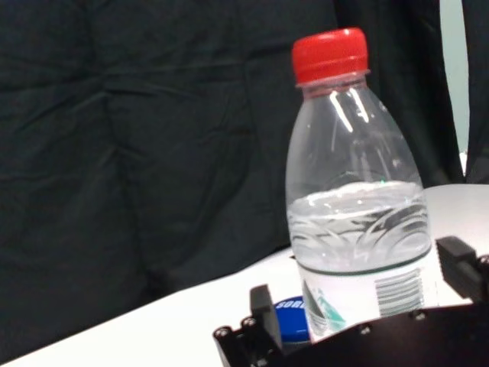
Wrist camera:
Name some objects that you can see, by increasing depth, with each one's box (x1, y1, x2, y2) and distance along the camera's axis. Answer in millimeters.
- blue lid: [275, 296, 309, 343], 364 mm
- black curtain: [0, 0, 462, 361], 531 mm

